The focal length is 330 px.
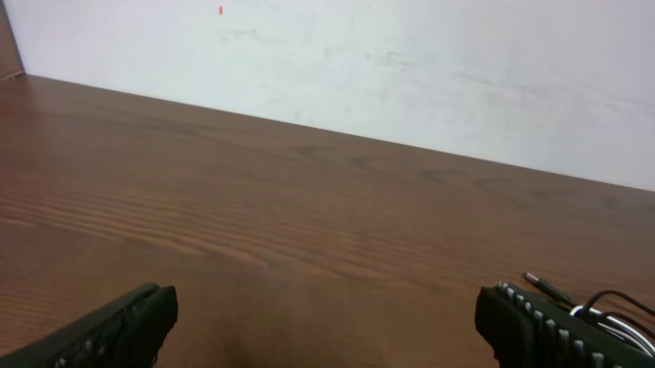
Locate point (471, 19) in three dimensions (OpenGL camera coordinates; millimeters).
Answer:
(217, 255, -509)

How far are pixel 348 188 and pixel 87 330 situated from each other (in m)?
0.405

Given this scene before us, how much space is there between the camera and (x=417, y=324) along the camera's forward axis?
29.3 cm

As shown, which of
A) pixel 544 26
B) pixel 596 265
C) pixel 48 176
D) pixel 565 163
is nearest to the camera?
pixel 48 176

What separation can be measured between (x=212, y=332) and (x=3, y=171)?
0.320m

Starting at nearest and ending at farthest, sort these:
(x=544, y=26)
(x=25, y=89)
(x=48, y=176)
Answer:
(x=48, y=176) → (x=544, y=26) → (x=25, y=89)

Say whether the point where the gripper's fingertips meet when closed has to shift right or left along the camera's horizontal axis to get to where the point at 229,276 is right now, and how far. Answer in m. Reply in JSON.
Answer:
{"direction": "left", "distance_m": 0.091}

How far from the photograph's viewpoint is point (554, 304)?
342 mm

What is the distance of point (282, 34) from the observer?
1.759ft

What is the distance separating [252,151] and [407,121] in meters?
0.282

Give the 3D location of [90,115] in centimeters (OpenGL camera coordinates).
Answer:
(-37.1, 10.8, -50.8)

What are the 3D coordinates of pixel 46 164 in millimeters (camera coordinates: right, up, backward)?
(-336, 24, -388)

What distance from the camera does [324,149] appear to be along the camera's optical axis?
0.549 meters

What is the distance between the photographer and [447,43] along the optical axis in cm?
52.9

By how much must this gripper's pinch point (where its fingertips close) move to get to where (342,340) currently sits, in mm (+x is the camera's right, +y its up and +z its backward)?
(11, -93, -172)

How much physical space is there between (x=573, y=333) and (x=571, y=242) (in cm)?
47.6

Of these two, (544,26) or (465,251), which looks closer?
(465,251)

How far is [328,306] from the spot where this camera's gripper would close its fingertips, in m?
0.212

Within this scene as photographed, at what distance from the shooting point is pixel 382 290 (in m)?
0.319

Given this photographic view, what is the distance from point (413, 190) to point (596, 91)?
0.369m

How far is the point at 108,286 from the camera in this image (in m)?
0.270

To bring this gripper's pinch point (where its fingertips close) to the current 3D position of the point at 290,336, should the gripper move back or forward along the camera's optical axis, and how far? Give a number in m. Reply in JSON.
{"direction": "forward", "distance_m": 0.168}

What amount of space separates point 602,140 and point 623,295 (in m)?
0.345

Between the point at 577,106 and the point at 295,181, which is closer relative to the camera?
the point at 295,181

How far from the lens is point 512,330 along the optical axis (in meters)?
0.084

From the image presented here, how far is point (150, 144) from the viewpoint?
46.6 cm

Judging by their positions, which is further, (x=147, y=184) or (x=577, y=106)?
(x=577, y=106)
